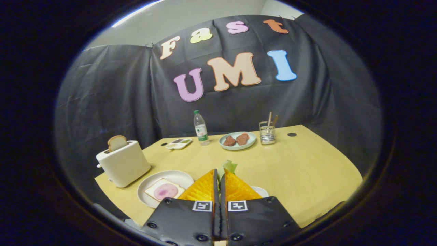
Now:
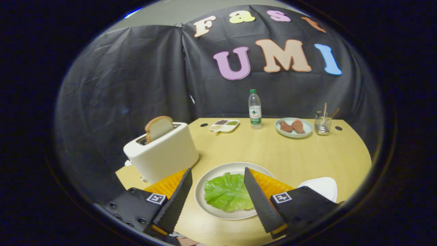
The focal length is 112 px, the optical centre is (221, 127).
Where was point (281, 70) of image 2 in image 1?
[230, 87]
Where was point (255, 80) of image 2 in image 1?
[209, 100]
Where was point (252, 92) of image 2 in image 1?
[196, 113]
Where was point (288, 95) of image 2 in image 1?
[239, 110]
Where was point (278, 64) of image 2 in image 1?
[227, 81]
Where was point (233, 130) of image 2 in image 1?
[184, 147]
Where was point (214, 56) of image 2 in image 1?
[174, 80]
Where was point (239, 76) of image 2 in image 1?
[194, 98]
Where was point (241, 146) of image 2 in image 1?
[185, 160]
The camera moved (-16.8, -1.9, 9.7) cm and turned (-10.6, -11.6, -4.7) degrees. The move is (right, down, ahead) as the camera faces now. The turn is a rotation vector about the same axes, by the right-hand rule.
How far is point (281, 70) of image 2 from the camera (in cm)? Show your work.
Same point in image 1: (230, 87)
Lens distortion: too large to triangulate
Depth by eye ≈ 63.3 cm
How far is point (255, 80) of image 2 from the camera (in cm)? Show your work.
Same point in image 1: (209, 100)
Lens distortion: too large to triangulate
Depth by eye ≈ 78.3 cm
